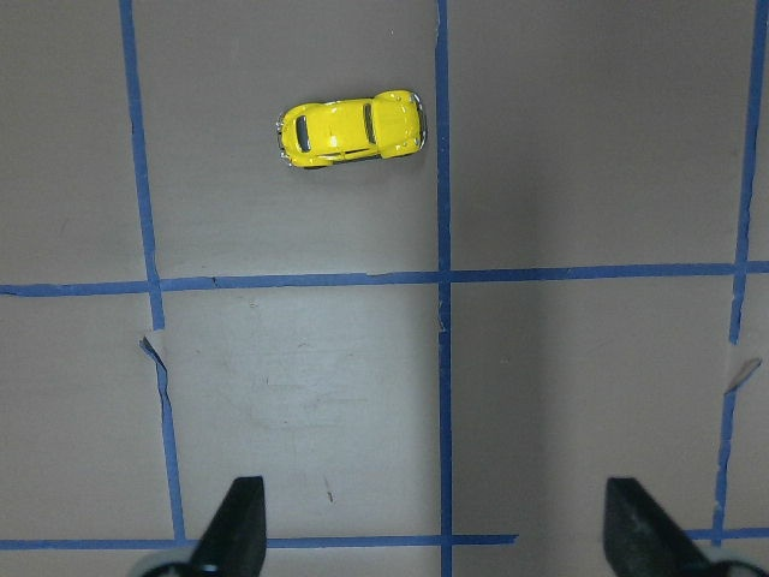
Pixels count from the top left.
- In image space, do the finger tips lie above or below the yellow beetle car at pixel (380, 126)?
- Below
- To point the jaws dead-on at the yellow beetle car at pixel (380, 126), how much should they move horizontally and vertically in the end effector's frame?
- Left by 1.8 centimeters and up by 15.1 centimeters
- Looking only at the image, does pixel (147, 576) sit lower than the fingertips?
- Yes
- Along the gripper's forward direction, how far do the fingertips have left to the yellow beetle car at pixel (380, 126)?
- 26.8 centimeters
